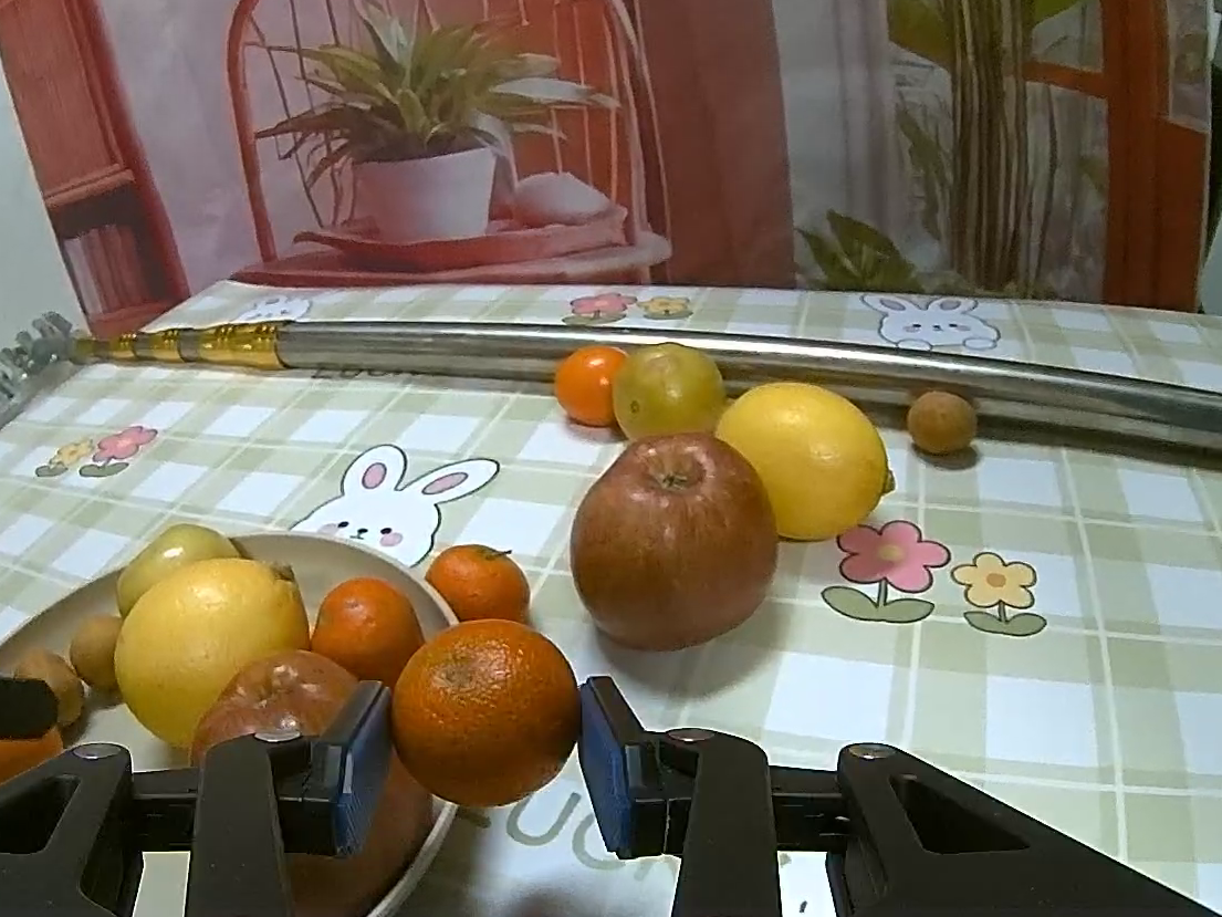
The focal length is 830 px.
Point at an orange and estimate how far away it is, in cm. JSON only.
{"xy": [486, 711], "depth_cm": 11.7}
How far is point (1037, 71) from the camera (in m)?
0.489
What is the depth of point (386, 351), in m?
0.463
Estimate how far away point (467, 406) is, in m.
0.422
